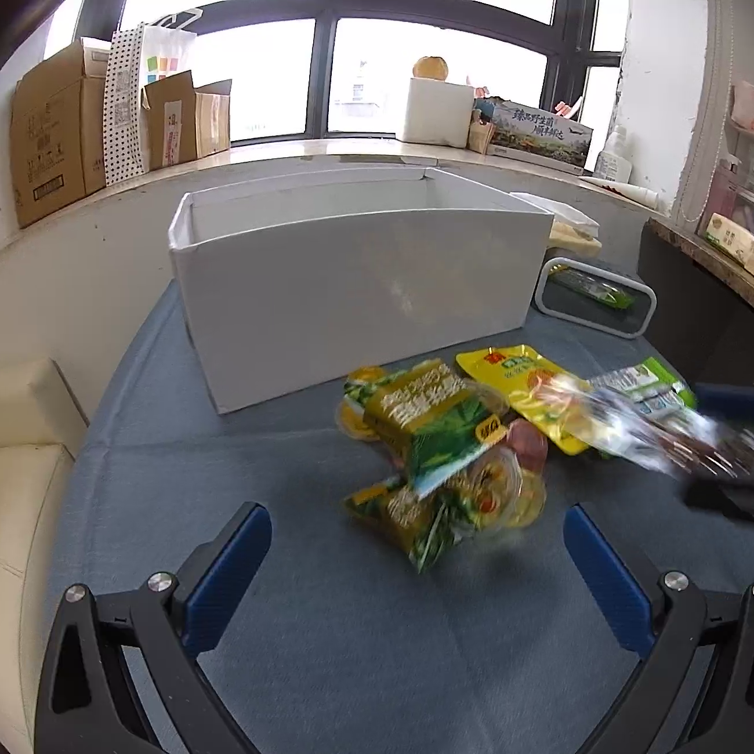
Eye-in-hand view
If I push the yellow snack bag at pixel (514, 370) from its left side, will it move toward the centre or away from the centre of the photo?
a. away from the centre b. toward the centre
a.

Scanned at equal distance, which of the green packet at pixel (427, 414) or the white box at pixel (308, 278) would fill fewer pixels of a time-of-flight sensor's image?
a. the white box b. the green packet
b.

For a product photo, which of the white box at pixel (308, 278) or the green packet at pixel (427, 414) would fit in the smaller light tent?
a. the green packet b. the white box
a.

